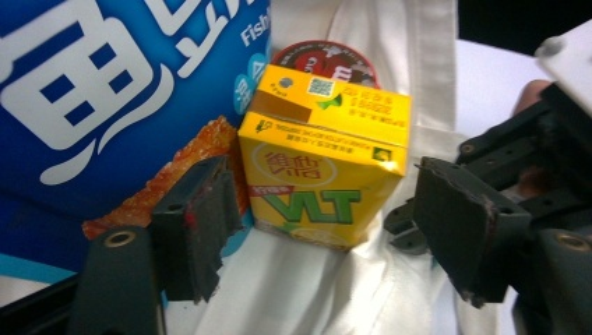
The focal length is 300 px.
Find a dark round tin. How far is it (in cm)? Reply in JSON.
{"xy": [324, 56], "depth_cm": 18.4}
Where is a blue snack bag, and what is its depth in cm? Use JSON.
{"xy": [105, 90], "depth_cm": 7.7}
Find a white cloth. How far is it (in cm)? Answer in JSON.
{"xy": [307, 293], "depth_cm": 18.5}
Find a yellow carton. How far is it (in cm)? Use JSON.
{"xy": [324, 158], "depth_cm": 11.2}
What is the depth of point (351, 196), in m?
0.132
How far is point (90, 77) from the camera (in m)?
0.072
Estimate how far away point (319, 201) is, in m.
0.144
